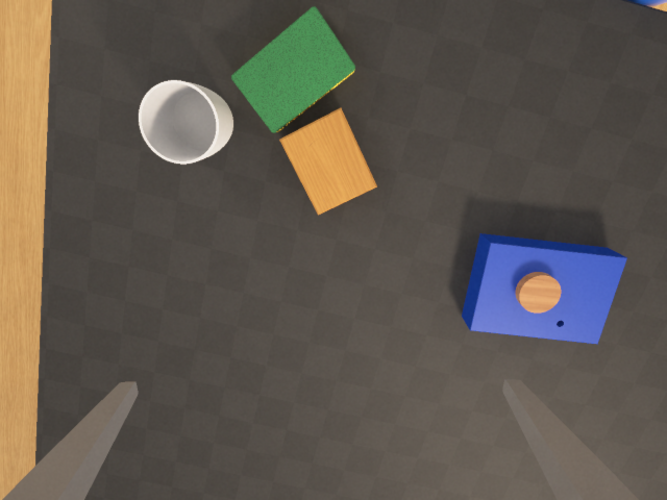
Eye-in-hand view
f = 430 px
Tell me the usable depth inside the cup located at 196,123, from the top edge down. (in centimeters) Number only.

5.7

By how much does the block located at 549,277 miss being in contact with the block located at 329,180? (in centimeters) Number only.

11.5

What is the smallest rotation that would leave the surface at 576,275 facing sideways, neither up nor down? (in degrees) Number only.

90

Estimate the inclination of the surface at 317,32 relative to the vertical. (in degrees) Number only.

90

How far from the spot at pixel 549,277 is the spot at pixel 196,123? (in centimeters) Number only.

34.6

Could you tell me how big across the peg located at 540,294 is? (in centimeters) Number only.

3.8

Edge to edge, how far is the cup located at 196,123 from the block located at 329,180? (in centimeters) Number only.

4.3

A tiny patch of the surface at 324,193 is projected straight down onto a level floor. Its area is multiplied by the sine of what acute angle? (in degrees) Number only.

90

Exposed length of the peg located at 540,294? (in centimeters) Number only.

0.9

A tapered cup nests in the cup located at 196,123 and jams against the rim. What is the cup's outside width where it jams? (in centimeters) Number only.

5.7

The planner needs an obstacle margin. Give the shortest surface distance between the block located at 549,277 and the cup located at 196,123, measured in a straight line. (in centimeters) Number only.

25.0

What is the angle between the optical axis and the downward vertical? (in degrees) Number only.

18

